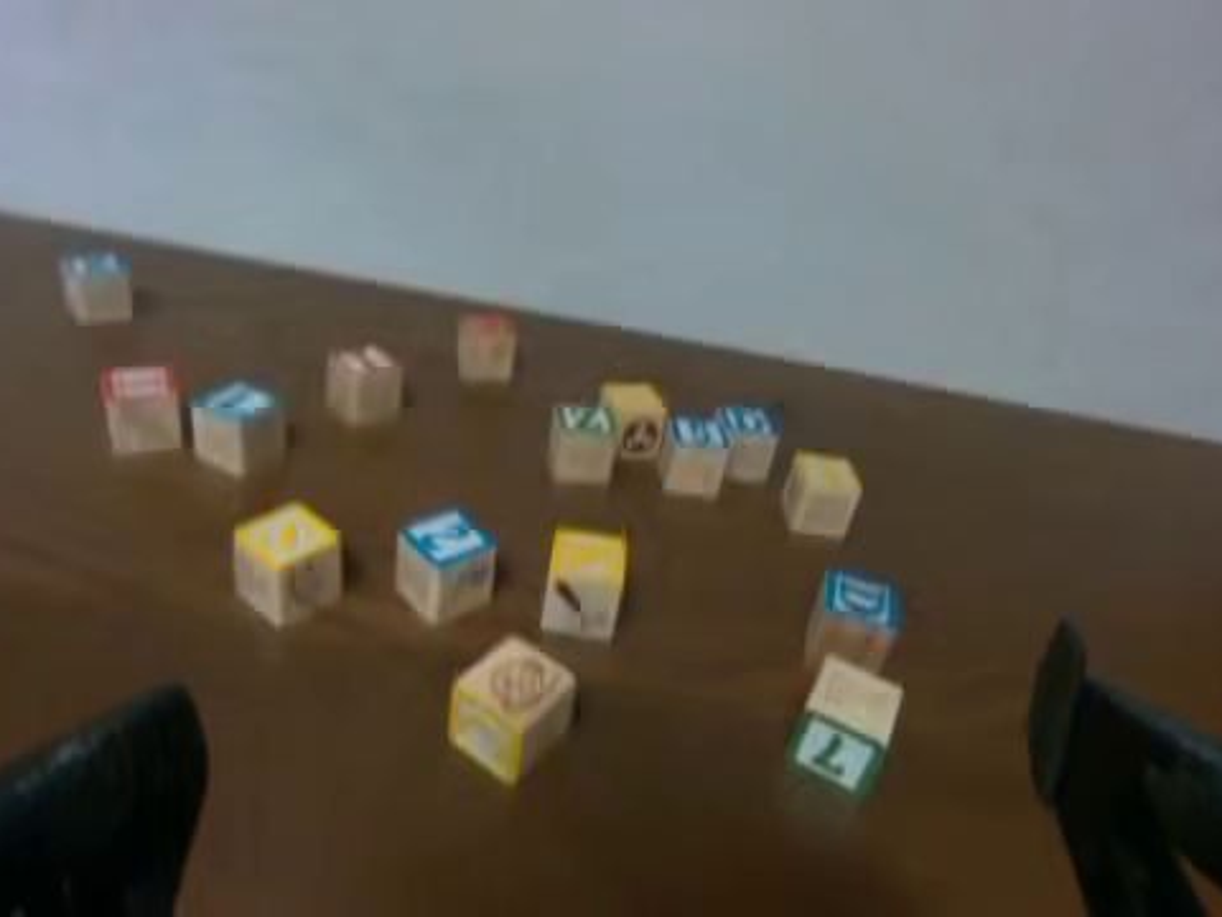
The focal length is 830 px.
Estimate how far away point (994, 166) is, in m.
0.544
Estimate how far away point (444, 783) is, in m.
0.273
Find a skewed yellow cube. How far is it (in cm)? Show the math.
Position in the image: (589, 551)
Edge pixels: (577, 636), (593, 533)
Size in the image = sqrt((593 - 577)**2 + (636 - 533)**2) = 104 px
Real size ~ 4.3 cm
Depth = focal length * real size / size in the image = 830 * 4.3 / 104 = 34.3 cm
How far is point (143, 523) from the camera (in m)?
0.356
